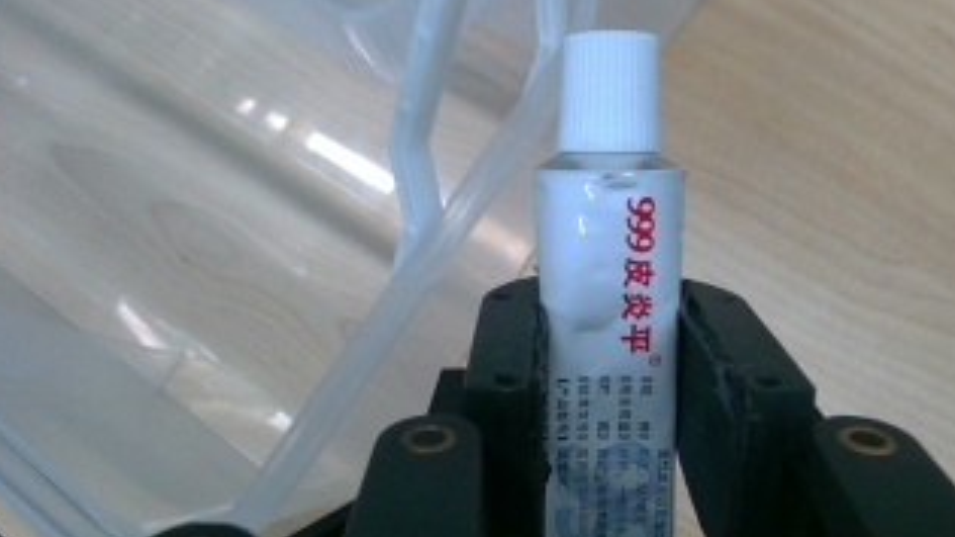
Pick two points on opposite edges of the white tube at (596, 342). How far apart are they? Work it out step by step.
Actual span ≈ 1.8 cm
Edge pixels: (550, 342), (677, 344)
Span in the image = √((677 − 550)² + (344 − 342)²) = 127 px
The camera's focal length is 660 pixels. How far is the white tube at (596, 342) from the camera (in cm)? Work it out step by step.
Distance = focal length × actual span ÷ span in the image = 660 × 1.8 ÷ 127 = 9.4 cm
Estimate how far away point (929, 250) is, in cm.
24.4
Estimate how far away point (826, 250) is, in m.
0.247
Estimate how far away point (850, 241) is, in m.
0.247
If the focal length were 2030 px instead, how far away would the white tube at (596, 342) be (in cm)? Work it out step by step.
Distance = focal length × actual span ÷ span in the image = 2030 × 1.8 ÷ 127 = 28.8 cm
